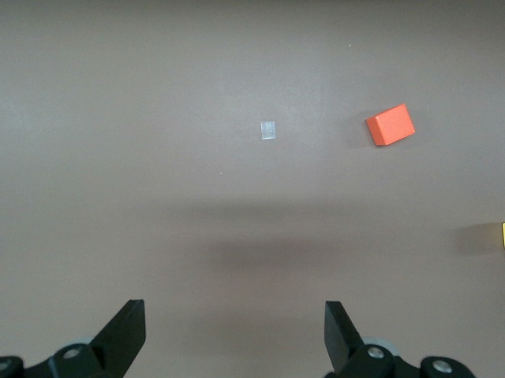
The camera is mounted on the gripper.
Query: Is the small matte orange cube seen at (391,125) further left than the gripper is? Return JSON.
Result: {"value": false}
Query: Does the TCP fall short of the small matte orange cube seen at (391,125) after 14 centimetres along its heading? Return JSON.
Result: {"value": true}
